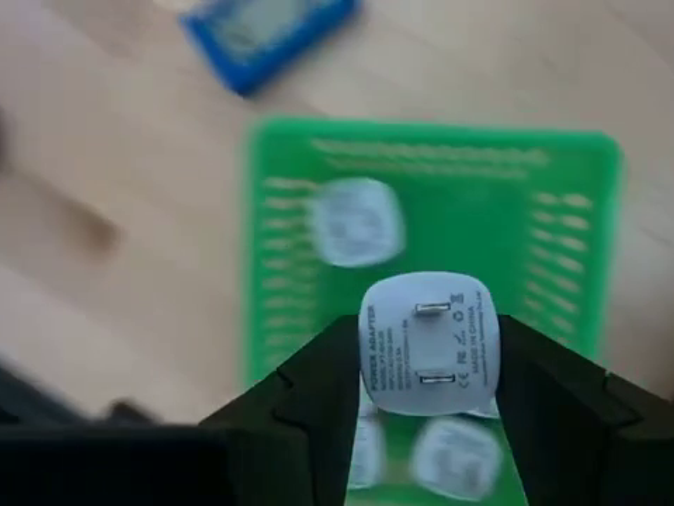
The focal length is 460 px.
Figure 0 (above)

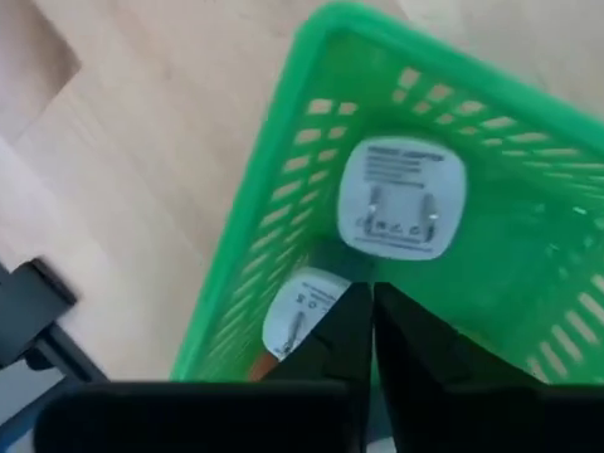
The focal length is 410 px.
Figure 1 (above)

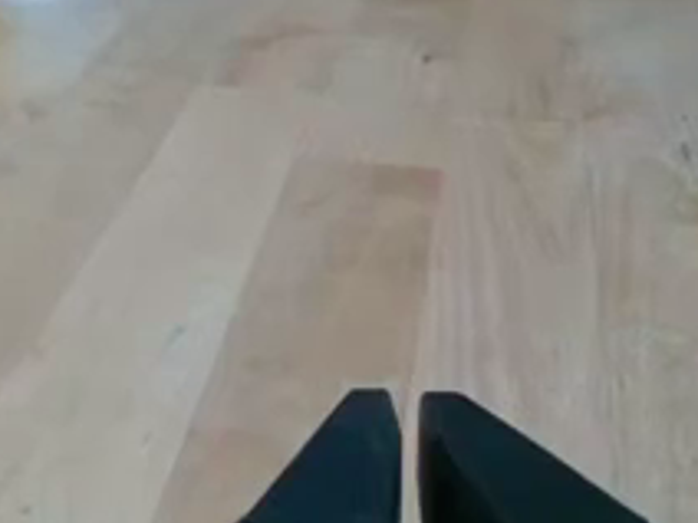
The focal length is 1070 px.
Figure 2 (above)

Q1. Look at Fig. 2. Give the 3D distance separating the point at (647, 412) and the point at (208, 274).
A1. ~11.9 centimeters

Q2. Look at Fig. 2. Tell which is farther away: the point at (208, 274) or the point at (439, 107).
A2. the point at (439, 107)

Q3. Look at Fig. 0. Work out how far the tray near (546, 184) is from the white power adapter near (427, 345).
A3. It's about 12.3 centimeters.

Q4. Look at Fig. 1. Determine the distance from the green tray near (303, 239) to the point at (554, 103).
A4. Estimated: 8.8 centimeters.

